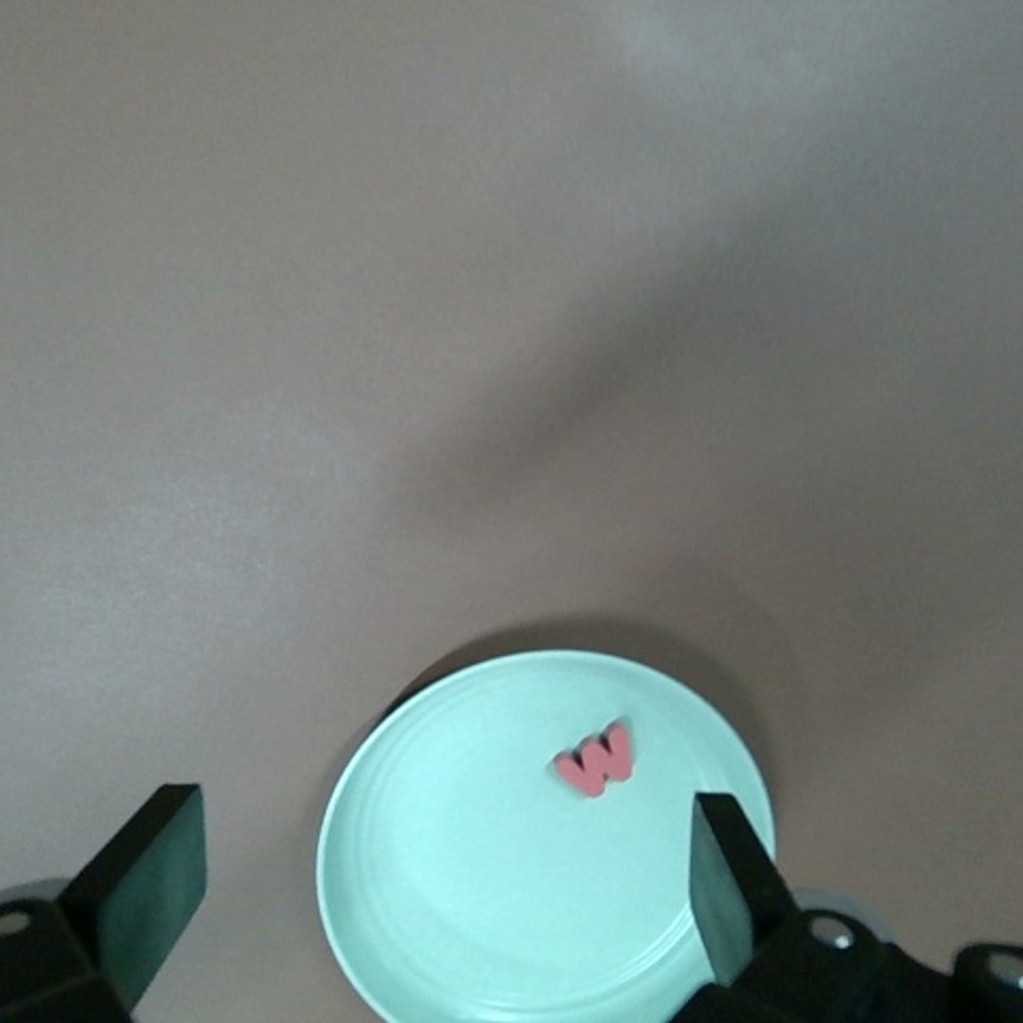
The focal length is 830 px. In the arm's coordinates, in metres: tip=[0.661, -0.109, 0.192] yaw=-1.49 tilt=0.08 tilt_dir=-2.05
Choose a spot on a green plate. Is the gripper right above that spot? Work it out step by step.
Green plate: pixel (489, 889)
Going straight down, the gripper lands at: (449, 604)
Gap right in the picture ≈ 0.014 m
Gap up in the picture ≈ -0.136 m
Picture right, in the arm's axes = (cos(yaw), sin(yaw)) = (cos(-1.49), sin(-1.49)) = (0.081, -0.997)
Picture up, in the arm's axes = (-sin(yaw), cos(yaw)) = (0.997, 0.081)
Move = gap right · picture right + gap up · picture up = 0.014 · (0.081, -0.997) + (-0.136) · (0.997, 0.081) = (-0.134, -0.025) m
Goal = tip + move = (0.661, -0.109) + (-0.134, -0.025) = (0.527, -0.134) m
Length of the move = √((-0.134)² + (-0.025)²) = 0.136 m
Lined up (within 0.02 m)? 0.136 ≥ 0.02, so no
